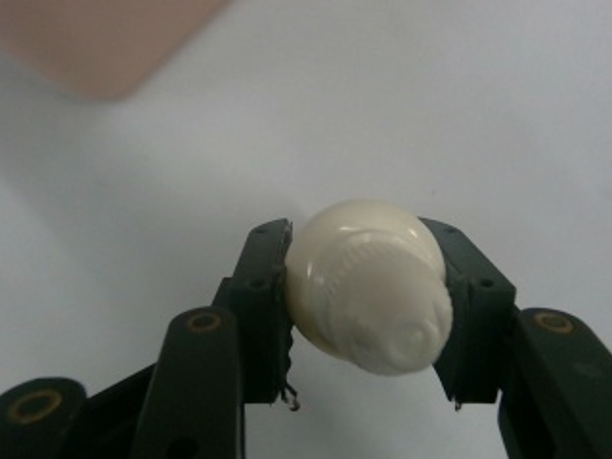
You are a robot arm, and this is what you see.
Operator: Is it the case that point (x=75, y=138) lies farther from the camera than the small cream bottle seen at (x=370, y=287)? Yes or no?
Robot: yes
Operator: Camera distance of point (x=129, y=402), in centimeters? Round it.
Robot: 7cm
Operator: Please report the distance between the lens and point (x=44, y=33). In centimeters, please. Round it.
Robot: 12cm
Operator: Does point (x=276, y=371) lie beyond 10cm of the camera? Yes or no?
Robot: no
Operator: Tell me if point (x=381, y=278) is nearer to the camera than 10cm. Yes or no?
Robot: yes
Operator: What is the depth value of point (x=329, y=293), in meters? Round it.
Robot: 0.07m
